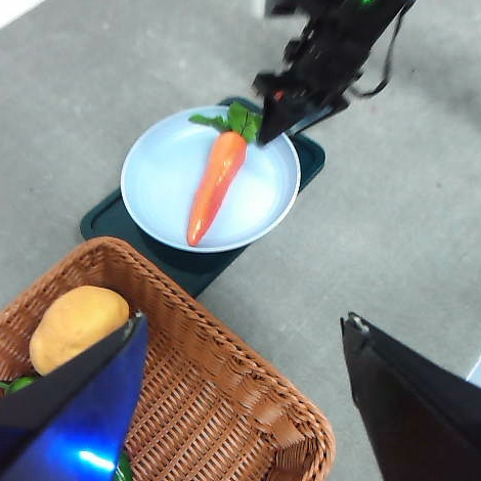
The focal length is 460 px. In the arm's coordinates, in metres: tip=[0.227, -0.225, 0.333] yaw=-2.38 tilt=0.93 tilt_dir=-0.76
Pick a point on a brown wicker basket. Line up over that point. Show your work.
Brown wicker basket: pixel (219, 414)
Going straight down, the gripper lands at: (274, 465)
Error right in the picture ≈ -0.047 m
Error up in the picture ≈ 0.041 m
Picture right, in the arm's axes = (cos(yaw), sin(yaw)) = (cos(-2.38), sin(-2.38)) = (-0.724, -0.690)
Picture up, in the arm's axes = (-sin(yaw), cos(yaw)) = (0.690, -0.724)
Move = error right × picture right + error up × picture up = -0.047 × (-0.724, -0.690) + 0.041 × (0.690, -0.724) = (0.062, 0.003) m
Goal = tip + move = (0.227, -0.225) + (0.062, 0.003) = (0.289, -0.222) m
Length of the move = √(0.062² + 0.003²) = 0.062 m
Lined up before moving (within 0.02 m)? 0.062 ≥ 0.02, so no
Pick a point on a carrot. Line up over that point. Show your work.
Carrot: pixel (239, 128)
Going straight down, the gripper lands at: (274, 465)
Error right in the picture ≈ -0.025 m
Error up in the picture ≈ 0.349 m
Picture right, in the arm's axes = (cos(yaw), sin(yaw)) = (cos(-2.38), sin(-2.38)) = (-0.724, -0.690)
Picture up, in the arm's axes = (-sin(yaw), cos(yaw)) = (0.690, -0.724)
Move = error right × picture right + error up × picture up = -0.025 × (-0.724, -0.690) + 0.349 × (0.690, -0.724) = (0.259, -0.235) m
Goal = tip + move = (0.227, -0.225) + (0.259, -0.235) = (0.486, -0.460) m
Length of the move = √(0.259² + (-0.235)²) = 0.350 m
Lined up before moving (within 0.02 m)? 0.350 ≥ 0.02, so no
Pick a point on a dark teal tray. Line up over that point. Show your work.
Dark teal tray: pixel (193, 270)
Going straight down, the gripper lands at: (274, 465)
Error right in the picture ≈ -0.078 m
Error up in the picture ≈ 0.186 m
Picture right, in the arm's axes = (cos(yaw), sin(yaw)) = (cos(-2.38), sin(-2.38)) = (-0.724, -0.690)
Picture up, in the arm's axes = (-sin(yaw), cos(yaw)) = (0.690, -0.724)
Move = error right × picture right + error up × picture up = -0.078 × (-0.724, -0.690) + 0.186 × (0.690, -0.724) = (0.185, -0.081) m
Goal = tip + move = (0.227, -0.225) + (0.185, -0.081) = (0.412, -0.306) m
Length of the move = √(0.185² + (-0.081)²) = 0.202 m
Lined up before moving (within 0.02 m)? 0.202 ≥ 0.02, so no
